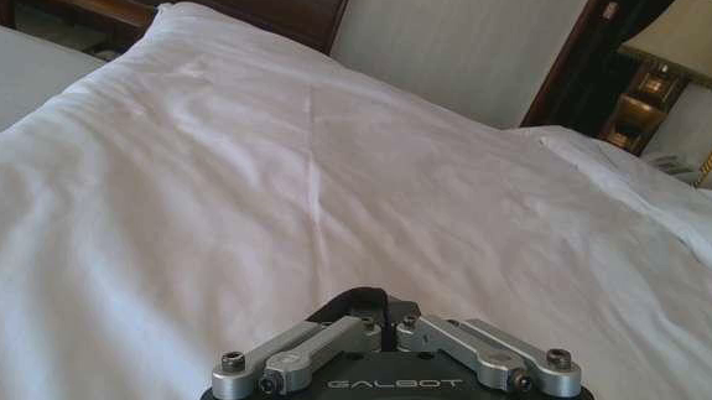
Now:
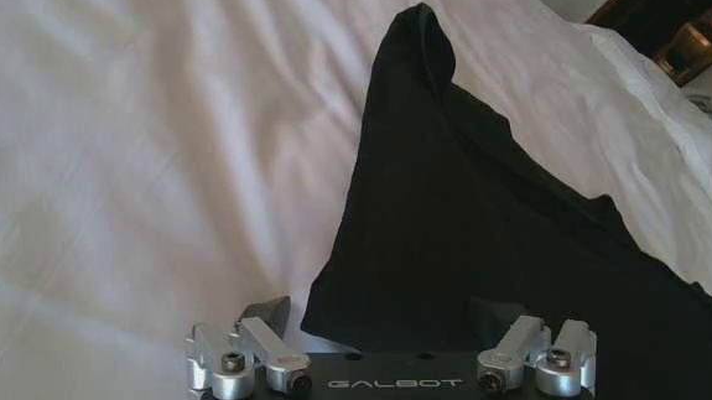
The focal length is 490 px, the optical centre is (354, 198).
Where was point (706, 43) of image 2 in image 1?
[648, 108]
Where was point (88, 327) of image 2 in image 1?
out of view
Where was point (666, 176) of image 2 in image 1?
[697, 301]
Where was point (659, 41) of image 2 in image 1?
[602, 117]
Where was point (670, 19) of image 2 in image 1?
[602, 90]
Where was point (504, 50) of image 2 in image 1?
[456, 225]
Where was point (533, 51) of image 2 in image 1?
[489, 205]
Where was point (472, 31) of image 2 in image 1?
[411, 221]
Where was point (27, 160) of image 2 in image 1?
out of view
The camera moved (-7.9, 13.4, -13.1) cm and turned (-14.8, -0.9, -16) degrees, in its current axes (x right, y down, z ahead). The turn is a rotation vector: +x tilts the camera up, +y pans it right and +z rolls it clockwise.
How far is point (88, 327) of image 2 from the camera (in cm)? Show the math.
Match in image 1: out of view, so can't triangulate
Depth by eye ≈ 15.5 cm
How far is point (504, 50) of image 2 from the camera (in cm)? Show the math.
Match in image 1: (456, 225)
Lens distortion: small
Corrected for the turn = (456, 225) rotated by (14.8, 0.9, 16) degrees = (471, 128)
Disparity in y = 128 − 50 = 78 px
Pixels from centre = 128 − 198 = -70 px
Depth = (focal length × move down − pixels from centre × move ahead) ÷ disparity = (490 × 13.4 − (-70) × (-13.1)) ÷ 78 = (6566 − 917) ÷ 78 = 5649 ÷ 78 = 72.4 cm
